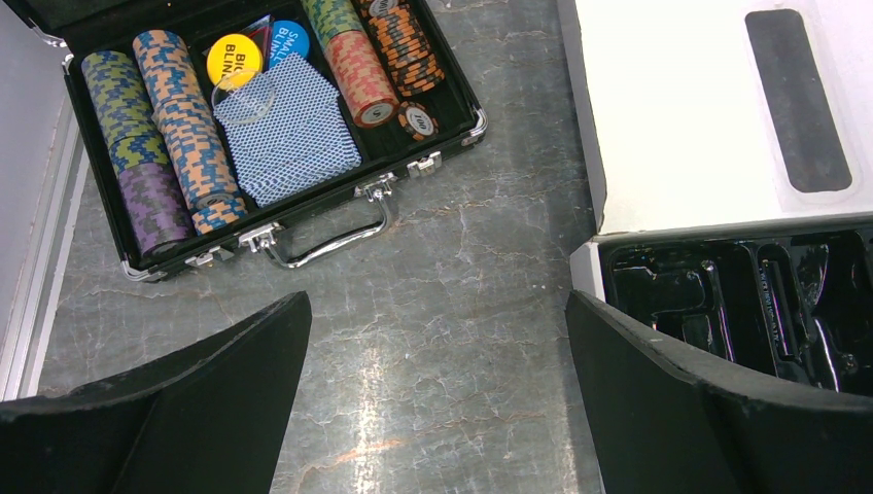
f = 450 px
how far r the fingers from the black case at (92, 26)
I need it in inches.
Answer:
16.2 in
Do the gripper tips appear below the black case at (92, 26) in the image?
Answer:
yes
